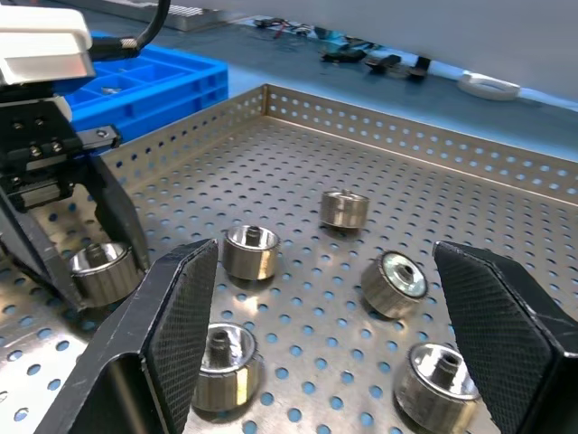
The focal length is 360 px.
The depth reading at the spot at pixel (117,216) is 20.7cm.
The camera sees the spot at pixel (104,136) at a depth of 20.8cm.
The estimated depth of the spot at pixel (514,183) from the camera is 35.5cm.
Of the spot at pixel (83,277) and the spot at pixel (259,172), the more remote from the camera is the spot at pixel (259,172).
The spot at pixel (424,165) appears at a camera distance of 38.2cm.
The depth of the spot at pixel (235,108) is 39.4cm.
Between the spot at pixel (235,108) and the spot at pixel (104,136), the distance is 20.8cm.
